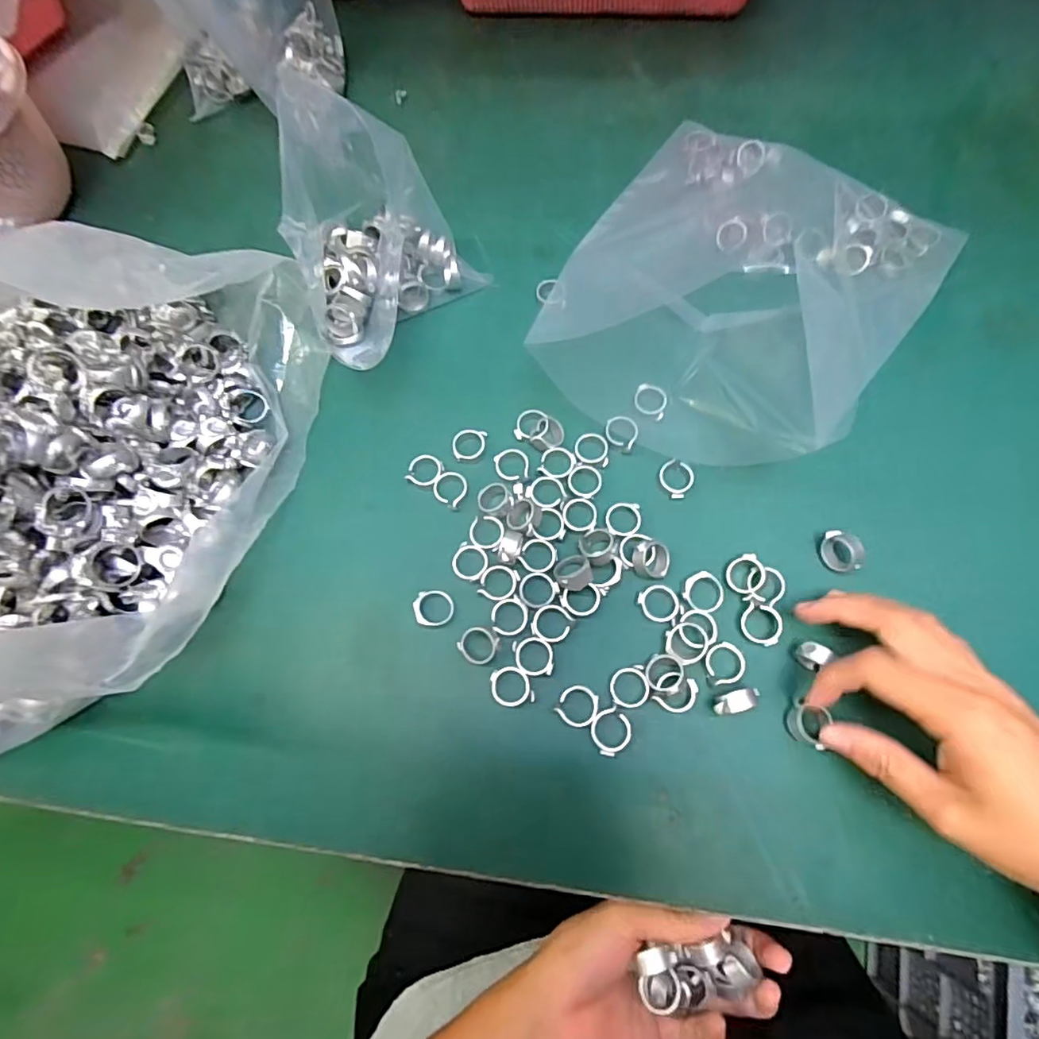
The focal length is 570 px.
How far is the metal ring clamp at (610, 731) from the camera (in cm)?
29.7
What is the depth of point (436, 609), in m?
0.323
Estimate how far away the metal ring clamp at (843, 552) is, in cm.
32.2
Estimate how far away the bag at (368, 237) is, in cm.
37.1
